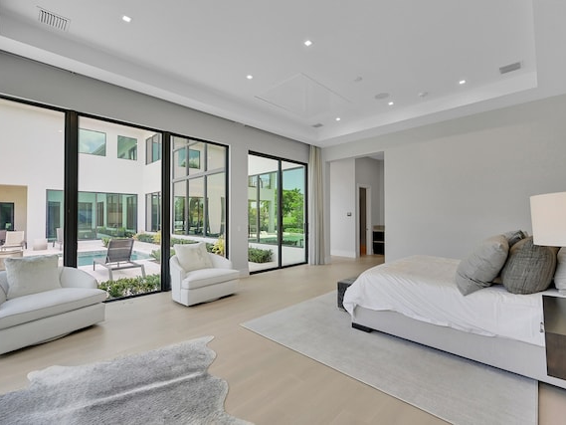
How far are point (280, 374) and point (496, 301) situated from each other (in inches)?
73.7

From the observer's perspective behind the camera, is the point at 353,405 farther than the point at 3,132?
No

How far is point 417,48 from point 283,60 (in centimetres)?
173

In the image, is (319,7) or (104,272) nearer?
(319,7)

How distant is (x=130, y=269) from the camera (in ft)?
14.7

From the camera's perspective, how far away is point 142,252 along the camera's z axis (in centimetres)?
465

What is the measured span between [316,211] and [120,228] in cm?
460

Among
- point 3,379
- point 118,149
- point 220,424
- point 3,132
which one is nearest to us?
point 220,424

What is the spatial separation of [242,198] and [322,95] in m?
2.58

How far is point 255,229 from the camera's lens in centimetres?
642

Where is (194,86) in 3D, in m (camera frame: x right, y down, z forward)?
(-1.47, -2.10, 4.56)

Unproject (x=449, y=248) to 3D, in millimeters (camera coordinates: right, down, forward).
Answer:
(3277, 706, 5562)

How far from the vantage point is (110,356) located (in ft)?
8.39

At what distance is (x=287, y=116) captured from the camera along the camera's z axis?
6.00m

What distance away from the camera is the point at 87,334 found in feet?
9.92

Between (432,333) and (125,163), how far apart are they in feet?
15.9

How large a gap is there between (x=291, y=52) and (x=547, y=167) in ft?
14.8

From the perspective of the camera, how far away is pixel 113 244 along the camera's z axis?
170 inches

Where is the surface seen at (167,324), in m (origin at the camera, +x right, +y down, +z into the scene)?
(-1.40, 1.36, 3.32)

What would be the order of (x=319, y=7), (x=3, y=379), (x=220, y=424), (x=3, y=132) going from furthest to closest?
(x=3, y=132)
(x=319, y=7)
(x=3, y=379)
(x=220, y=424)

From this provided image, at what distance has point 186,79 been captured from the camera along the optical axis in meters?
4.34

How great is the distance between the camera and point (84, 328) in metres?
3.16

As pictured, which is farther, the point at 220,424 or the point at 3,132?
the point at 3,132
